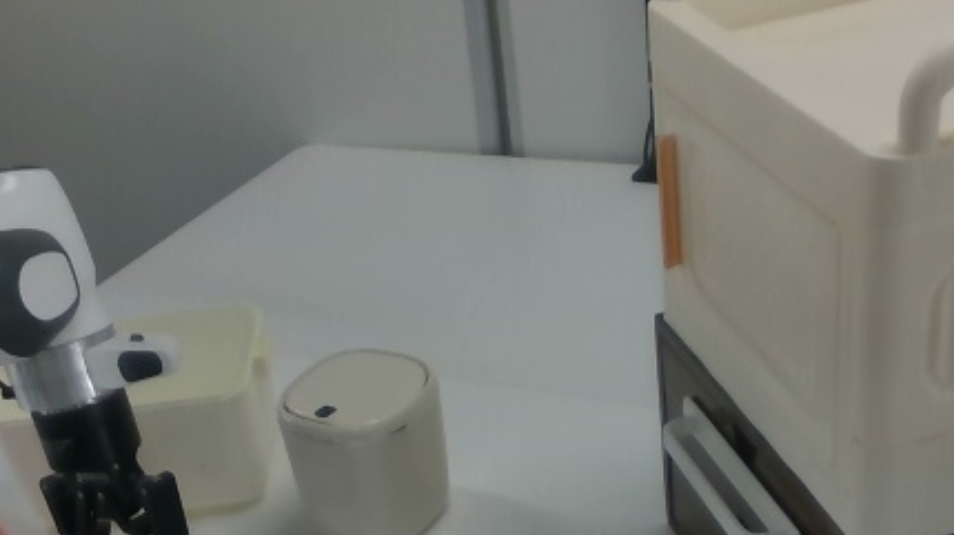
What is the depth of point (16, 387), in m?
1.040
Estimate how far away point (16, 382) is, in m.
1.037
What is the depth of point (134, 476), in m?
1.076
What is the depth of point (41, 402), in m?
1.033
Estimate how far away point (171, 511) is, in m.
1.070
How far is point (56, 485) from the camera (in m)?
1.129
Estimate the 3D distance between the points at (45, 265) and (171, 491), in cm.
20.9
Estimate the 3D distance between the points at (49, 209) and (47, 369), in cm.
12.0
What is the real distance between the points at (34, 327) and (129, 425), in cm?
15.5
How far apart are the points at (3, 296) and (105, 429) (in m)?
0.165
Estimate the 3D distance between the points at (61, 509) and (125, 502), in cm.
8.7
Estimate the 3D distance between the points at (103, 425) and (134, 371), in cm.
5.0
